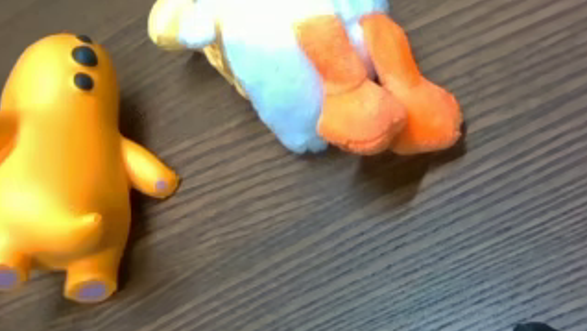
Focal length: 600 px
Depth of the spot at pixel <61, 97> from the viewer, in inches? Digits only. 10.5
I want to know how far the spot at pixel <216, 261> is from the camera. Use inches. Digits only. 10.2
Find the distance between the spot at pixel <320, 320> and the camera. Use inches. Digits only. 9.1
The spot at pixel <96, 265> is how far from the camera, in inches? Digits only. 9.8
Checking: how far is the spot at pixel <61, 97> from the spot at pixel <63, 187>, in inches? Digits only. 2.0
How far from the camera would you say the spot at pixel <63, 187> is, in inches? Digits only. 9.4
